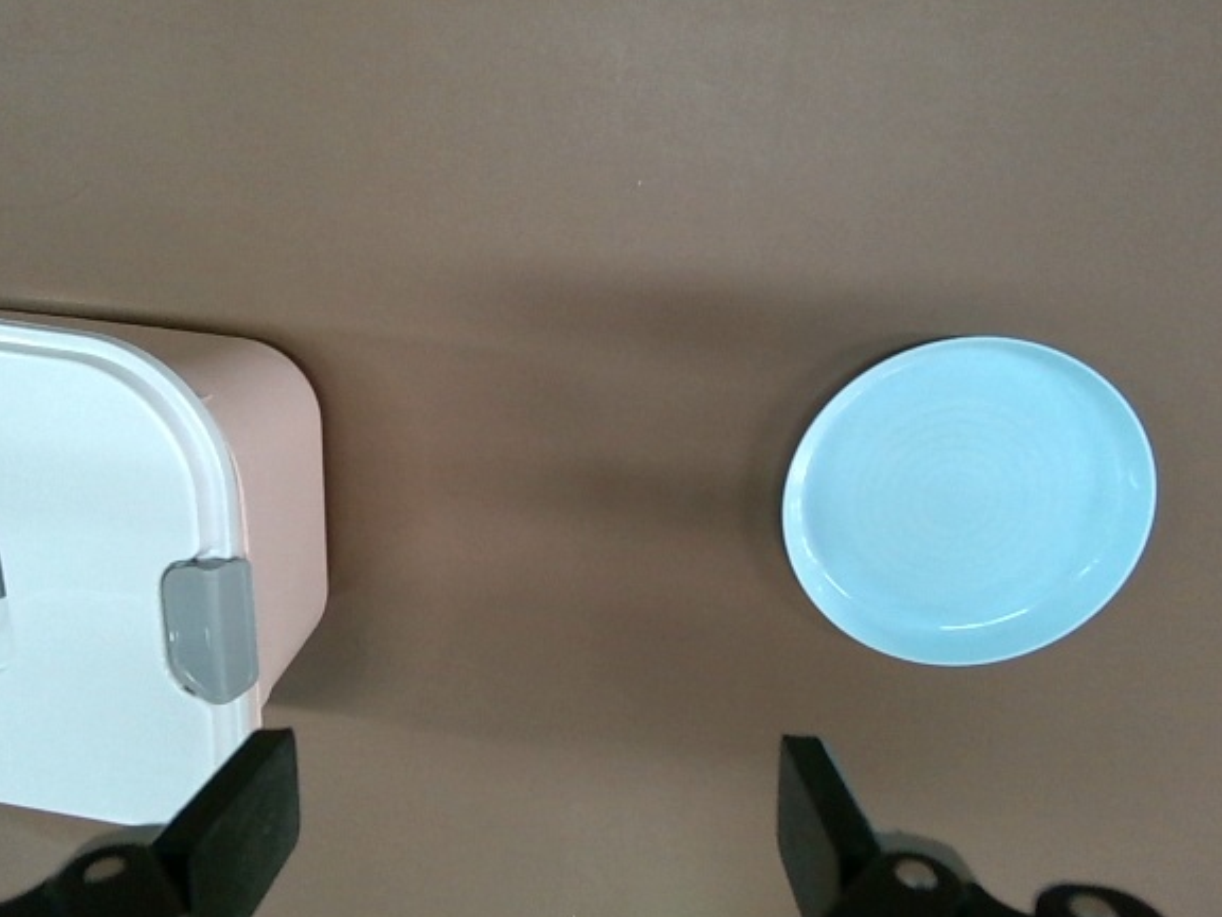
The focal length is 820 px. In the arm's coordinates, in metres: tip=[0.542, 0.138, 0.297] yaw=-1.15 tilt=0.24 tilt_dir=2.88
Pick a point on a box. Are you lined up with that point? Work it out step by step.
Box: at (62, 561)
Spot straight below the gripper: (658, 401)
Error right in the image ≈ -0.243 m
Error up in the image ≈ -0.039 m
Image right, in the arm's axes = (cos(yaw), sin(yaw)) = (cos(-1.15), sin(-1.15)) = (0.408, -0.913)
Image up, in the arm's axes = (-sin(yaw), cos(yaw)) = (0.913, 0.408)
Move = error right * image right + error up * image up = -0.243 * (0.408, -0.913) + (-0.039) * (0.913, 0.408) = (-0.135, 0.206) m
Target = tip + move = (0.542, 0.138) + (-0.135, 0.206) = (0.407, 0.344) m
Distance to move = sqrt((-0.135)^2 + 0.206^2) = 0.246 m
Lined up (within 0.02 m)? 0.246 >= 0.02, so no
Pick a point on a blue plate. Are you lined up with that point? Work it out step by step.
Blue plate: at (970, 502)
Spot straight below the gripper: (658, 401)
Error right in the image ≈ 0.169 m
Error up in the image ≈ -0.050 m
Image right, in the arm's axes = (cos(yaw), sin(yaw)) = (cos(-1.15), sin(-1.15)) = (0.408, -0.913)
Image up, in the arm's axes = (-sin(yaw), cos(yaw)) = (0.913, 0.408)
Move = error right * image right + error up * image up = 0.169 * (0.408, -0.913) + (-0.050) * (0.913, 0.408) = (0.023, -0.175) m
Target = tip + move = (0.542, 0.138) + (0.023, -0.175) = (0.565, -0.037) m
Distance to move = sqrt(0.023^2 + (-0.175)^2) = 0.177 m
Lined up (within 0.02 m)? 0.177 >= 0.02, so no
